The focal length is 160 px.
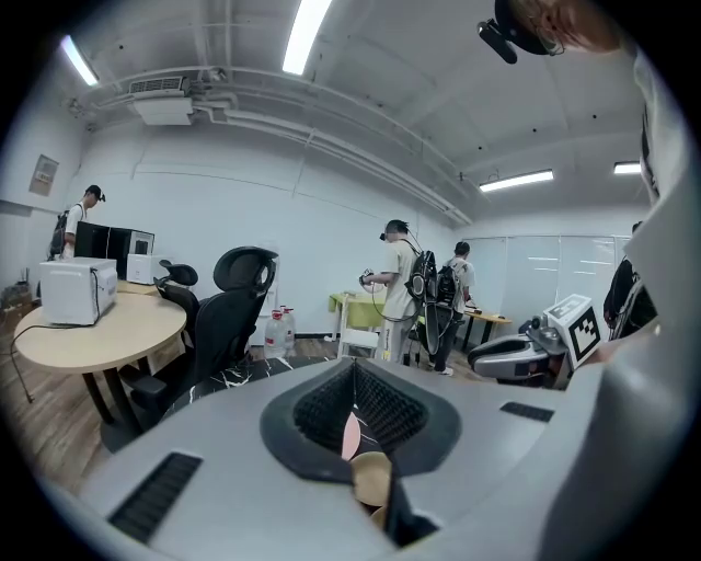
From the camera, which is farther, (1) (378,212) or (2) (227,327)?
(1) (378,212)

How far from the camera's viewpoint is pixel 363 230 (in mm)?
2598

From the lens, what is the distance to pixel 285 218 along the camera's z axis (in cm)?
208.7

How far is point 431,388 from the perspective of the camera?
63mm

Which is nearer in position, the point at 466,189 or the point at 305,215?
the point at 305,215

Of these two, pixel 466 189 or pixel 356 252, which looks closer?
pixel 356 252

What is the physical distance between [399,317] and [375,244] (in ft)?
5.368

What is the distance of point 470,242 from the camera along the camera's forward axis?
3317 millimetres

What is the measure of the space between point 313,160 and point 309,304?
2.172 m

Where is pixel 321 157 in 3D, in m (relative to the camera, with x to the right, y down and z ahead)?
(-0.455, -1.911, 2.209)

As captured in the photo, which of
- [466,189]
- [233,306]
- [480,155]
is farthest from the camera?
[466,189]

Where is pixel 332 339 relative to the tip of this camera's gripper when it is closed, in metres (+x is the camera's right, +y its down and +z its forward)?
(-0.287, 0.850, 2.321)

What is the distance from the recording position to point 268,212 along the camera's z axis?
1986 mm

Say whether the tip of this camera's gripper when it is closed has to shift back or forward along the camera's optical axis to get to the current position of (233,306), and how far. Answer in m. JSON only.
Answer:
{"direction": "forward", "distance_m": 0.358}

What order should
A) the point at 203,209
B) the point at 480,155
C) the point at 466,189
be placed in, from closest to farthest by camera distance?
the point at 203,209, the point at 480,155, the point at 466,189

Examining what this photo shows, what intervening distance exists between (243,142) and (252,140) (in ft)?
0.428

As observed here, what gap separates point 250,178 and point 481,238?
4.481m

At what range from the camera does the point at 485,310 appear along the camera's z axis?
279.7 cm

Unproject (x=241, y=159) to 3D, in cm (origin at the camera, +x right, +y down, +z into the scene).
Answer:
(-151.3, -167.3, 174.4)

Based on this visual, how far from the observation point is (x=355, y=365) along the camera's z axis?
104 millimetres

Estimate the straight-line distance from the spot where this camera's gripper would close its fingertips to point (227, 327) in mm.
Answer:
571

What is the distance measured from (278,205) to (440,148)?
316.8 centimetres

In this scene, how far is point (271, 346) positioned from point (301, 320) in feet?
2.218

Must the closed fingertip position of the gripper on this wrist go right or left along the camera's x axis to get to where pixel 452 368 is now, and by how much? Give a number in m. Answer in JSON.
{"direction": "right", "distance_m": 1.417}

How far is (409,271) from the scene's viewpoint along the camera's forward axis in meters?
1.357

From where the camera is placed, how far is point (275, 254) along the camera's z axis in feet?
2.025

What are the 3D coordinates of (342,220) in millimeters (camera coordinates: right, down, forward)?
(-129, -903, 2436)
